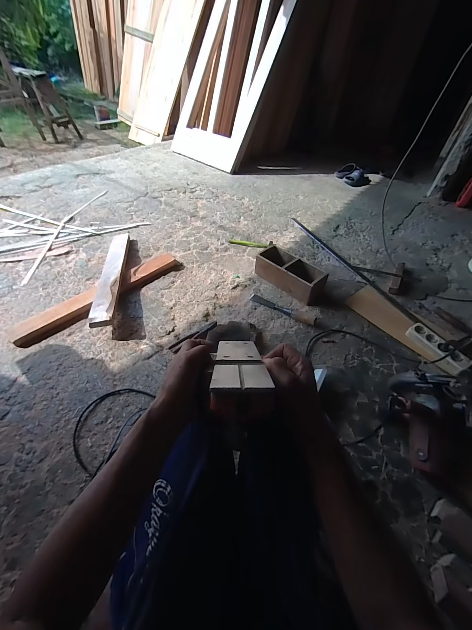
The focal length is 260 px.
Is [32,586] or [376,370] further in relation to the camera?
[376,370]

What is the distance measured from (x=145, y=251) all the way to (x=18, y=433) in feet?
2.913

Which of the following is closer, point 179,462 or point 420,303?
point 179,462

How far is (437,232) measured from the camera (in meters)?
1.517

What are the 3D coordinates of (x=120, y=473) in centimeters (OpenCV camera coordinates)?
(-13.3, 18.2, 29.4)

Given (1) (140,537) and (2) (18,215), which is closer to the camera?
(1) (140,537)

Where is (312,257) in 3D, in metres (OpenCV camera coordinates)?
(0.387, -0.290, 1.299)

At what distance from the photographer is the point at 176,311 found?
3.357ft

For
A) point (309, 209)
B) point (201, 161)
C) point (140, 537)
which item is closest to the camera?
point (140, 537)

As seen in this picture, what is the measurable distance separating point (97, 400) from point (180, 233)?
0.971 metres

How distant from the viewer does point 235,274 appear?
1201mm

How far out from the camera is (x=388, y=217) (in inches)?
62.01

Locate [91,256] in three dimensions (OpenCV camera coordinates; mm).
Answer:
(-708, -289, 1254)

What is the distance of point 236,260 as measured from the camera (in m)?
1.280

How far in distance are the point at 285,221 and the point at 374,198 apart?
750 millimetres

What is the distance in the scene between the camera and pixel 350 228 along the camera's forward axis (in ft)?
4.964

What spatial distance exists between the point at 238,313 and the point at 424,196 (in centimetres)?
183.1

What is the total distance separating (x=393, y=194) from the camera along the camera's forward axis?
1.959 m

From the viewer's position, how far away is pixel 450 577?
0.482m

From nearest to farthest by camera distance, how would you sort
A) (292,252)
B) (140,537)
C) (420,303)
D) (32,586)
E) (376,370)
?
(32,586)
(140,537)
(376,370)
(420,303)
(292,252)

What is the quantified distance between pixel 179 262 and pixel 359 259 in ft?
2.934

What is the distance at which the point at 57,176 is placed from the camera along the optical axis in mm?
1889

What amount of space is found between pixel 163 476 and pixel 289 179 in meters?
2.160
